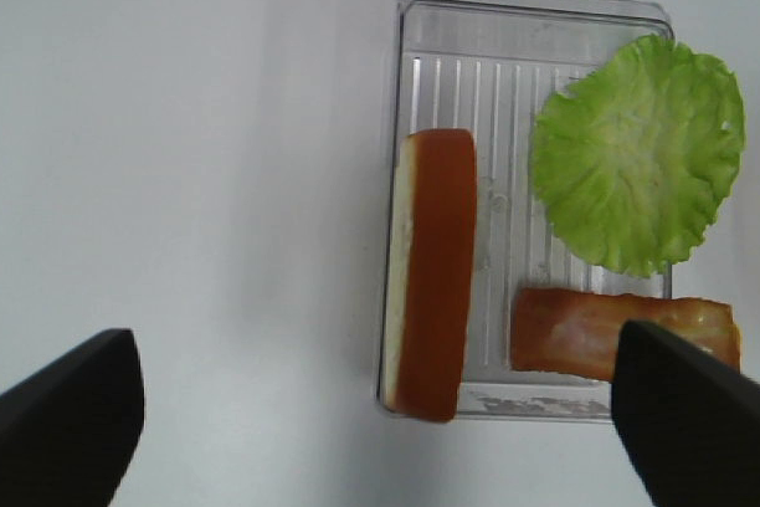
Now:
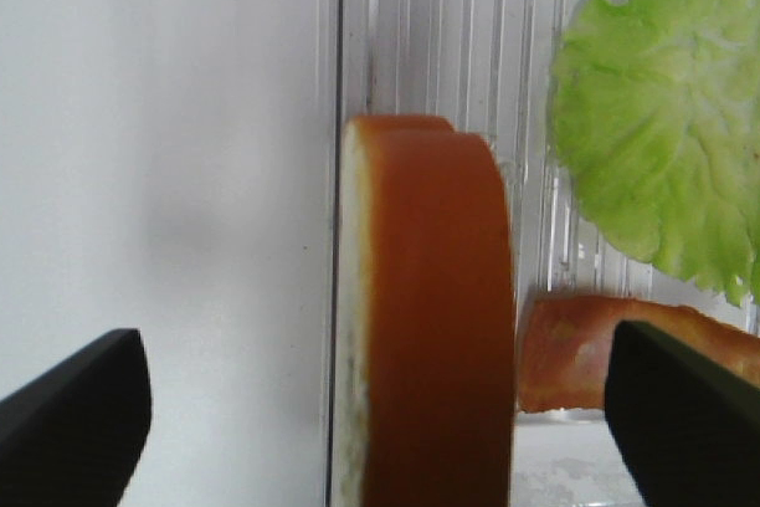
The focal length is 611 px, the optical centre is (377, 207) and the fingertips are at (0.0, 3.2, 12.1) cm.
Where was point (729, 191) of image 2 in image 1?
[643, 208]
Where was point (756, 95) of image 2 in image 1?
[653, 147]
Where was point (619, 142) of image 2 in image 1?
[574, 183]
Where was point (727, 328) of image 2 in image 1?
[648, 300]
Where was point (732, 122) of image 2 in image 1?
[642, 166]
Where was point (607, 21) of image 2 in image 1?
[563, 108]
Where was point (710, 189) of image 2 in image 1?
[633, 209]
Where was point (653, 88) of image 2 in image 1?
[595, 148]
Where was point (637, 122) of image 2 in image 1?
[586, 170]
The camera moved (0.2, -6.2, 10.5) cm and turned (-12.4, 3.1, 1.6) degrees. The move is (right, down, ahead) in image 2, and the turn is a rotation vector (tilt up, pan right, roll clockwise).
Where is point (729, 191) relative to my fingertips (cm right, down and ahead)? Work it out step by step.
In image 1: (643, 208)
Lens distortion: small
Without the rotation = (643, 208) rotated by (12.4, -3.1, -1.6) degrees = (608, 68)
Disparity in y = 68 − 191 = -123 px
Pixels from centre = 68 − 207 = -139 px
Depth = (focal length × move down − pixels from centre × move ahead) / disparity = (611 × (-6.2) − (-139) × 10.5) / (-123) = (-3788.2 − (-1459.5)) / (-123) = -2328.7 / (-123) = 18.9 cm
Right of the camera = (x − centre x) × depth / focal length = (729 − 377) × 18.9 / 611 = 10.9 cm
Down from the camera = (y − centre y) × depth / focal length = (191 − 207) × 18.9 / 611 = -0.5 cm
Offset = (right, down, depth) − fingertips = (10.9, -0.5, 18.9) − (0.0, 3.2, 12.1) = (10.9, -3.7, 6.8) cm
Is that point where the fingertips would close? no
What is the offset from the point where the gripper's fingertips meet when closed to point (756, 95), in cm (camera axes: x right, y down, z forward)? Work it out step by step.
In image 1: (653, 147)
Lens distortion: small
Without the rotation = (653, 147) rotated by (12.4, -3.1, -1.6) degrees = (622, 4)
Disparity in x = 622 − 756 = -134 px
Pixels from centre = 622 − 377 = 245 px
Depth = (focal length × move right − pixels from centre × move ahead) / disparity = (611 × 0.2 − 245 × 10.5) / (-134) = (122.2 − 2572.5) / (-134) = -2450.3 / (-134) = 18.3 cm
Right of the camera ≈ 11.2 cm
Down from the camera ≈ -3.3 cm
Offset = (right, down, depth) − fingertips = (11.2, -3.3, 18.3) − (0.0, 3.2, 12.1) = (11.2, -6.5, 6.2) cm
Is that point where the fingertips would close? no
